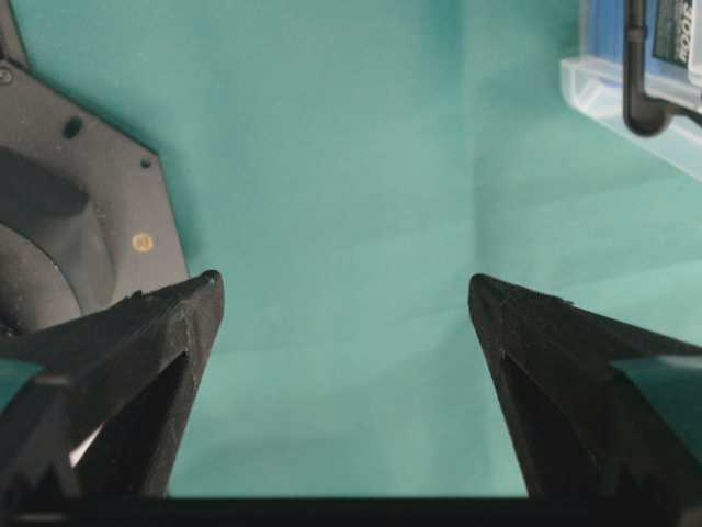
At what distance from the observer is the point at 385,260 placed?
1.460 ft

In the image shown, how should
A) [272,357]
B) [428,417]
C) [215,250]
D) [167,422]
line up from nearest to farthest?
[167,422], [215,250], [272,357], [428,417]

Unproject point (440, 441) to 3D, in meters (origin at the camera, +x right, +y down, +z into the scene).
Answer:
(0.075, 0.137, 0.520)

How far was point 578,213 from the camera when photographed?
0.455 metres

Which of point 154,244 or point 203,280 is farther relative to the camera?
point 154,244

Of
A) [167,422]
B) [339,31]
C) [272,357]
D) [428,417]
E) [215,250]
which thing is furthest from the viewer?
[428,417]

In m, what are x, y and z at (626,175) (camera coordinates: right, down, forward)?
(0.185, -0.054, 0.449)

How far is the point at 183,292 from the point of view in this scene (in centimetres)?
14.2

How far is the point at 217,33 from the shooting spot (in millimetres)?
369

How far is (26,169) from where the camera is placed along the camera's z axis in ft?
1.218

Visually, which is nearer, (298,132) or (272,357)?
(298,132)

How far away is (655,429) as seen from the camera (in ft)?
0.289

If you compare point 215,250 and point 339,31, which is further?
point 215,250

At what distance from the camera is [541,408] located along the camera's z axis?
0.134 metres

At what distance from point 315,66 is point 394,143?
2.57 inches

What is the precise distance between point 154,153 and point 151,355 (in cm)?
27.7

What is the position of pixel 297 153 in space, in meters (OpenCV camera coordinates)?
(-0.024, -0.061, 0.404)

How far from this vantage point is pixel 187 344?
140 mm

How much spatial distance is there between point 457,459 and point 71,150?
35.2 cm

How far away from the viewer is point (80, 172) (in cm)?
37.8

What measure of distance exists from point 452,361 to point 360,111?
0.192m

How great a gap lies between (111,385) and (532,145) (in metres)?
0.369
